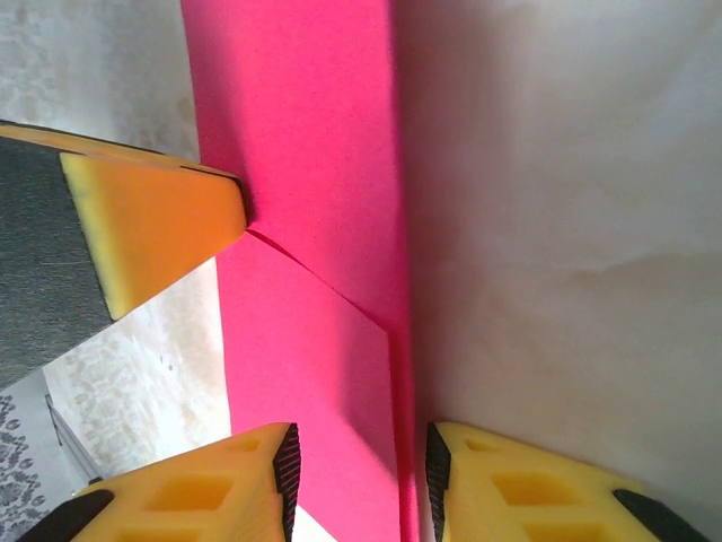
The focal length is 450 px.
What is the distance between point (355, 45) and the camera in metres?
0.083

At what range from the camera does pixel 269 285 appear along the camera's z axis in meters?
0.124

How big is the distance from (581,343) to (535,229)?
0.062ft

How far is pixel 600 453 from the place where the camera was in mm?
71

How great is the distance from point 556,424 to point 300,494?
0.320 ft

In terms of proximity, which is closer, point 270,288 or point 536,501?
point 536,501

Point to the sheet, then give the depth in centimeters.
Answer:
[316,169], 9.9 centimeters

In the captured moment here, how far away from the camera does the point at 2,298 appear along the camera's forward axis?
89 millimetres

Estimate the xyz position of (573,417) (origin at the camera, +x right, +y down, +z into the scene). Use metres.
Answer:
(0.035, 0.023, 0.072)

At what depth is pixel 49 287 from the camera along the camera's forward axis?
3.56 inches

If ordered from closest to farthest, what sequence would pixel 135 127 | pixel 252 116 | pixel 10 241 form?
pixel 10 241 → pixel 252 116 → pixel 135 127

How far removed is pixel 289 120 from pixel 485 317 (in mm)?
62

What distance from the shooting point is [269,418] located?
14.4 centimetres

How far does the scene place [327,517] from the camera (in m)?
0.135

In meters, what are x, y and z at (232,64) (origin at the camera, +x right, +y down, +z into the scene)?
(-0.033, -0.053, 0.112)

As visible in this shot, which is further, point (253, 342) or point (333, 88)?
point (253, 342)

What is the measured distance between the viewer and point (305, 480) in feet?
0.453

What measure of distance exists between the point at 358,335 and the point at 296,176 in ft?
0.131
